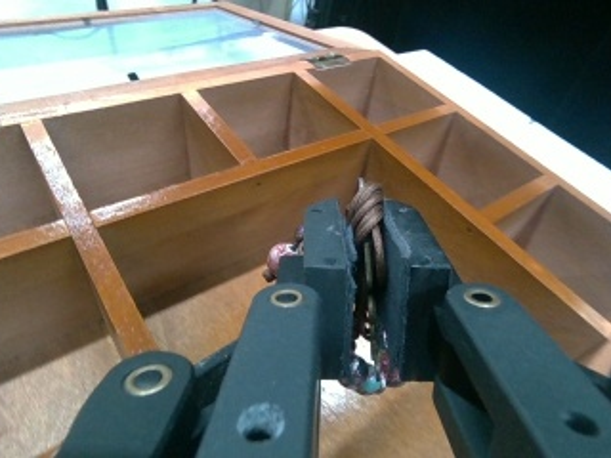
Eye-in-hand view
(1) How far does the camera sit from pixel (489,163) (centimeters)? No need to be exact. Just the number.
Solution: 22
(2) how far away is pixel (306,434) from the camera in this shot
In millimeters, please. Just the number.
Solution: 46
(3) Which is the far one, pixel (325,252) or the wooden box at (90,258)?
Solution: wooden box at (90,258)
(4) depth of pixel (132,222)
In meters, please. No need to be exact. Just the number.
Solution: 0.14
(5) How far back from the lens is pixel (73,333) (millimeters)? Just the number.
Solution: 154
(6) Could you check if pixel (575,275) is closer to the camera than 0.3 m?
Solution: Yep
